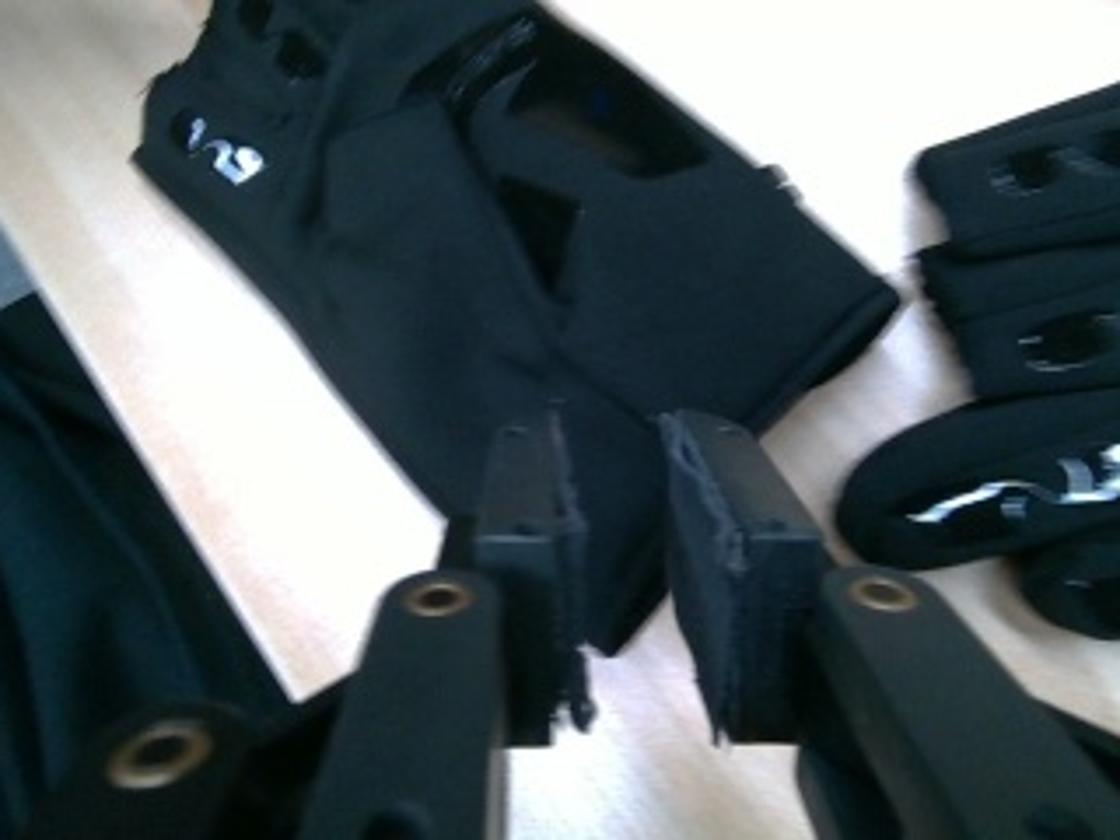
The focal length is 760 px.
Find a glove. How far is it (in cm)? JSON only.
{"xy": [1107, 470], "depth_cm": 12.3}
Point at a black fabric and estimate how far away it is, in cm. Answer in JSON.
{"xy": [19, 614], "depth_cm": 20.8}
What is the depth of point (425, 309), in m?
0.16
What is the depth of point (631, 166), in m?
0.15
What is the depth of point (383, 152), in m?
0.17
